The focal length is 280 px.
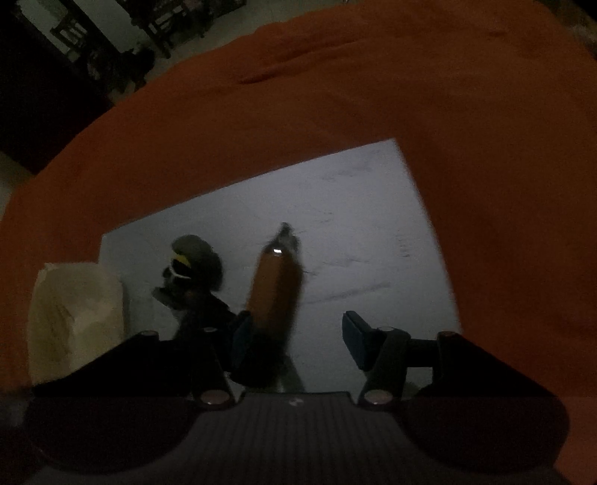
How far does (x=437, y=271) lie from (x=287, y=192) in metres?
0.133

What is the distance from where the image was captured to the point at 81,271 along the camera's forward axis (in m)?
0.207

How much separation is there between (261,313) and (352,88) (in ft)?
0.951

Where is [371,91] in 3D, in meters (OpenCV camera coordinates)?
(0.083, -0.193, 0.289)

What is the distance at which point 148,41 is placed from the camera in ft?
5.510

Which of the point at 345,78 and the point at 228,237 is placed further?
the point at 345,78

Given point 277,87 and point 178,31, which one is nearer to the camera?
point 277,87

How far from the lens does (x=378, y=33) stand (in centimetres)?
32.7

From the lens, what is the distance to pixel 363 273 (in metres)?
0.191

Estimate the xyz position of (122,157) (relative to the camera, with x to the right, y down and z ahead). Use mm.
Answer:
(-314, -167, 396)

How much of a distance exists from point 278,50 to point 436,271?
16.33 inches

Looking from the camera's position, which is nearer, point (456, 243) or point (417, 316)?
point (417, 316)

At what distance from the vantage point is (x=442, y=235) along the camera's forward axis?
0.712 ft

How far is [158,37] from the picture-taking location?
5.159 ft

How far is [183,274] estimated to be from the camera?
0.206 metres

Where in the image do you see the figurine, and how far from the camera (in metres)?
(190, 269), 0.205 metres

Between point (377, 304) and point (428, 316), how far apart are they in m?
0.036

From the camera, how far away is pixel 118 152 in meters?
0.406
